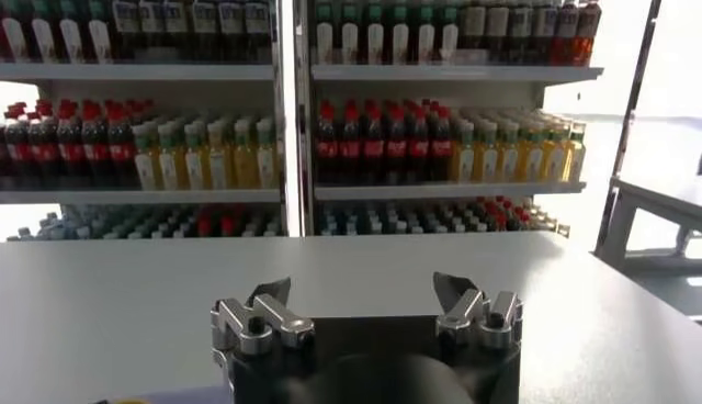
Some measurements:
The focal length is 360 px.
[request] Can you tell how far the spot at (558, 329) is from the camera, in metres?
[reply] About 0.389 metres.
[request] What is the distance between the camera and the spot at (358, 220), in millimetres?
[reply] About 1297 millimetres.
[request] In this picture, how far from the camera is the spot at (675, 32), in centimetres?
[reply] About 163.7 centimetres.
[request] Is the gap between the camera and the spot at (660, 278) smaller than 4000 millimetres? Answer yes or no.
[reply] Yes.
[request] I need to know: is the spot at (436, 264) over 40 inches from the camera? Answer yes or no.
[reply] No.
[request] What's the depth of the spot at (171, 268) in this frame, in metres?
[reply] About 0.503 metres.
